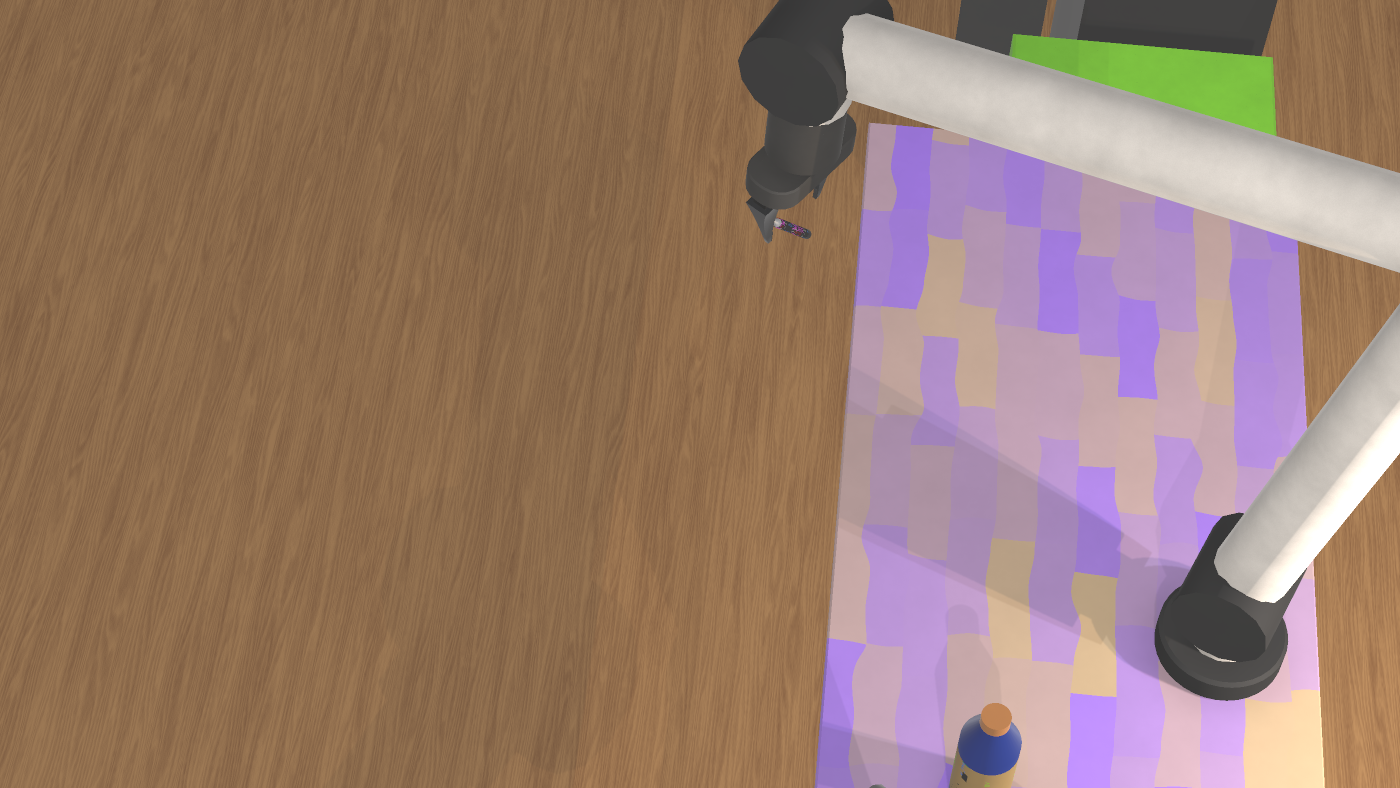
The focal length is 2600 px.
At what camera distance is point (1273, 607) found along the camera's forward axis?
2.627m

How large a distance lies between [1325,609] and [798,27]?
5.105 feet

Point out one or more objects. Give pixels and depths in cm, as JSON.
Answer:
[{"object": "pen", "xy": [792, 228], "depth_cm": 261.6}]

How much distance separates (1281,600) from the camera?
2.638 m

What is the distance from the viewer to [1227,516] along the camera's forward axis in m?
2.692

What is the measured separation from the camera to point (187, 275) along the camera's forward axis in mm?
3836

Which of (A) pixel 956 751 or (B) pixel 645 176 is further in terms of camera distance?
(B) pixel 645 176

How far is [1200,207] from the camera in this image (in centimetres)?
224.6

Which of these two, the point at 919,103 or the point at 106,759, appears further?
the point at 106,759

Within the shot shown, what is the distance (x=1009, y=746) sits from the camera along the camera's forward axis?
2550 mm

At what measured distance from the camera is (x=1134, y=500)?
9.447 ft

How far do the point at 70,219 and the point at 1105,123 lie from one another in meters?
2.089

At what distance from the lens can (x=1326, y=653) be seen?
3503 mm

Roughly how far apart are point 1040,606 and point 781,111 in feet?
2.263

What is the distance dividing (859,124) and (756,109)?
16.2cm

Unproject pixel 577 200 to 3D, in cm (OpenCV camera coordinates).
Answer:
(-18.5, -29.3, 394.3)

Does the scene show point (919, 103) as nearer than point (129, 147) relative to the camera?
Yes

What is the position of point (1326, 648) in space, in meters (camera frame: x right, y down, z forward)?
(0.844, 0.343, 3.508)
